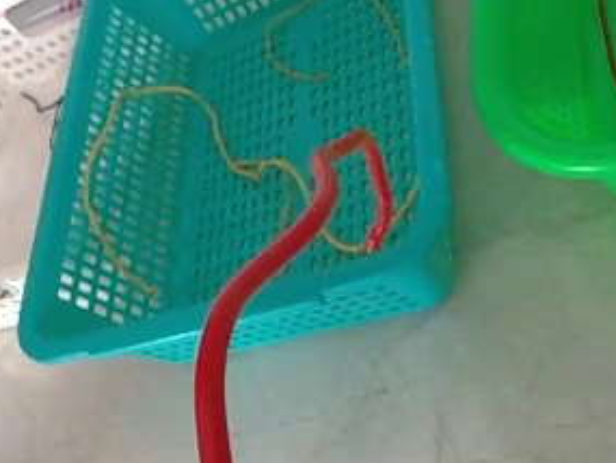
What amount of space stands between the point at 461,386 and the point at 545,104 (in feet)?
0.48

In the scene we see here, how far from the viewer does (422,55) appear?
419mm

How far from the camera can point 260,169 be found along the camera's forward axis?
0.58 m

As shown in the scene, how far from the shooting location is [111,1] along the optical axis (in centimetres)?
63.0

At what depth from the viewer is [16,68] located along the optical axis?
79.2 cm

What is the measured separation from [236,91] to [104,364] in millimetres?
225

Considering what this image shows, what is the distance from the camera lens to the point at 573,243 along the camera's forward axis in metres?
0.45

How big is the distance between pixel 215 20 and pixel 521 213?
0.32 m

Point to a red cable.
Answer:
(219,394)

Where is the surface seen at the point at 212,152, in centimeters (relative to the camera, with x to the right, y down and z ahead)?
(-7.1, -5.8, 62.2)

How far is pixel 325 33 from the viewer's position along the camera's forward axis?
2.048 feet

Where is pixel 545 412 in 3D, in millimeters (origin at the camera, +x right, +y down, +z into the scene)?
(112, 86, 416)

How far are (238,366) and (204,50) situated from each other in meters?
0.28

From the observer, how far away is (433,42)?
1.381 feet

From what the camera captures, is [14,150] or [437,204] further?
[14,150]

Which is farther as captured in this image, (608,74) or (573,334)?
(608,74)

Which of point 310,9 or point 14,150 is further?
point 14,150

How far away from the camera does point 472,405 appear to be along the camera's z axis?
436 millimetres
